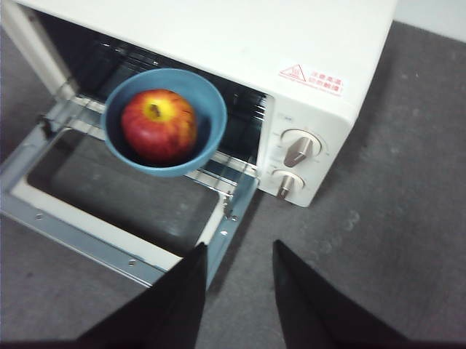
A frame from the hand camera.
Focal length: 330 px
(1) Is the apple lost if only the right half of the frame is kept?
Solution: yes
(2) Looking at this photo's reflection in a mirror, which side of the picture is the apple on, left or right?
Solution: right
